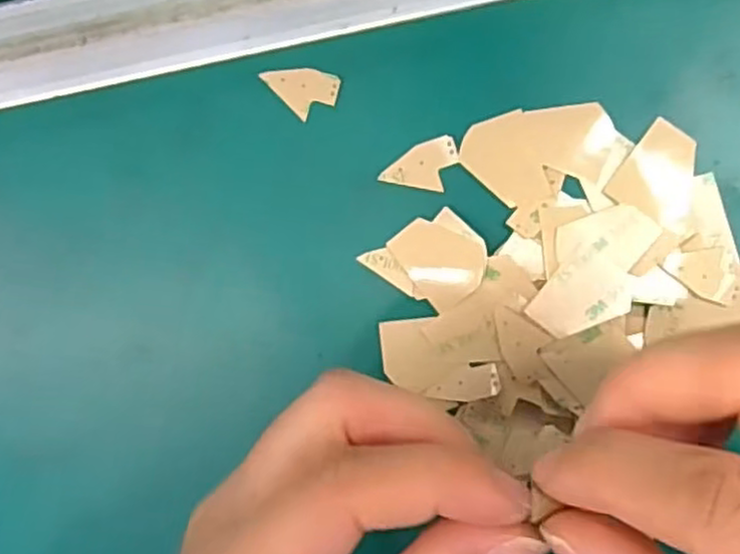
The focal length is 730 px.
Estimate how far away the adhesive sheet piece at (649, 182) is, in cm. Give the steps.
Edges: (670, 122), (619, 204)
Physical size ≈ 3.0 cm
Apparent size = √((670 - 619)² + (204 - 122)²) = 97 px
Distance = focal length × physical size / apparent size = 730 × 3.0 / 97 = 22.6 cm
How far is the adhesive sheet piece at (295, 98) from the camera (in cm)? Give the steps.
Edges: (260, 79), (340, 79)
Physical size ≈ 2.7 cm
Apparent size = 340 - 260 = 80 px
Distance = focal length × physical size / apparent size = 730 × 2.7 / 80 = 24.6 cm
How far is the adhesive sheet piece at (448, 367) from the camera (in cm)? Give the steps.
Edges: (383, 368), (497, 368)
Physical size ≈ 3.7 cm
Apparent size = 497 - 383 = 114 px
Distance = focal length × physical size / apparent size = 730 × 3.7 / 114 = 23.7 cm
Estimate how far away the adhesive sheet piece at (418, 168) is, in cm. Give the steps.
Edges: (378, 180), (453, 138)
Physical size ≈ 2.8 cm
Apparent size = √((453 - 378)² + (180 - 138)²) = 86 px
Distance = focal length × physical size / apparent size = 730 × 2.8 / 86 = 23.8 cm
